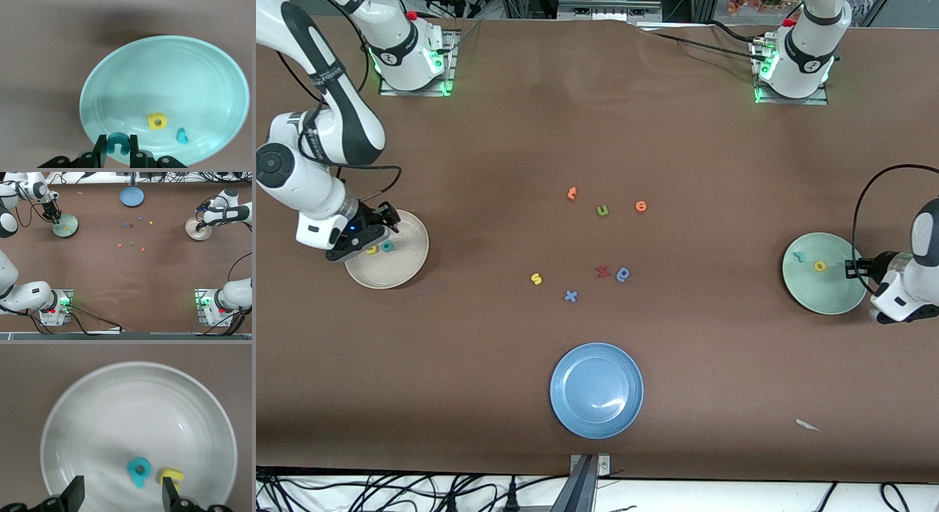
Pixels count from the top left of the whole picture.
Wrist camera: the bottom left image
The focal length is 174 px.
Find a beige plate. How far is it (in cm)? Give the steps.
Location: (80, 415)
Opposite edges: (40, 444), (236, 444)
Span in pixels = 236 - 40 = 196 px
True span: about 19.4 cm
Depth = focal length * true span / span in pixels = 174 * 19.4 / 196 = 17.2 cm
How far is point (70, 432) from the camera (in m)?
0.19
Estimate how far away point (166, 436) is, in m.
0.19
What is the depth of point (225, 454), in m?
0.17
